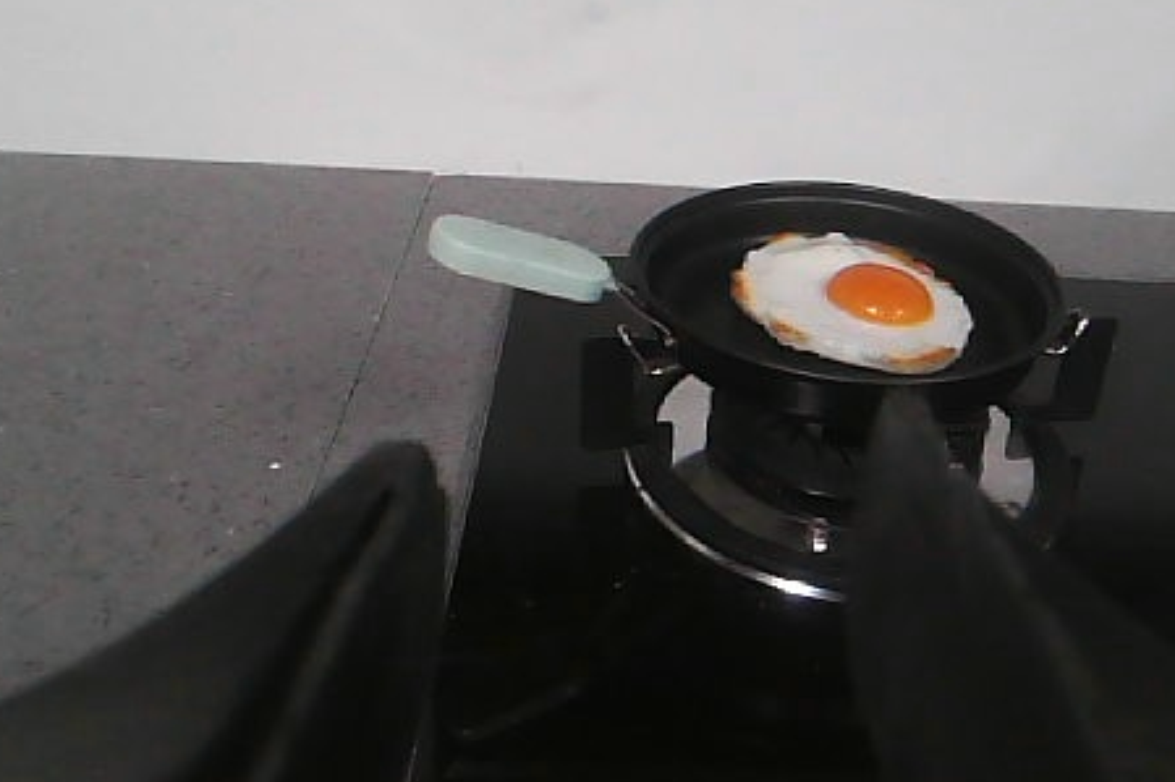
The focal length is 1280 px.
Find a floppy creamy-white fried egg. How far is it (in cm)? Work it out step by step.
Position in the image: (859, 302)
Edges: (737, 269), (969, 333)
Apparent span = sqrt((969 - 737)^2 + (333 - 269)^2) = 241 px
True span ≈ 9.4 cm
Distance = focal length * true span / apparent span = 1280 * 9.4 / 241 = 49.9 cm
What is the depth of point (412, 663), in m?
0.11
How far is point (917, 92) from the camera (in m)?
0.74
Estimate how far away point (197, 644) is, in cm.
8.0
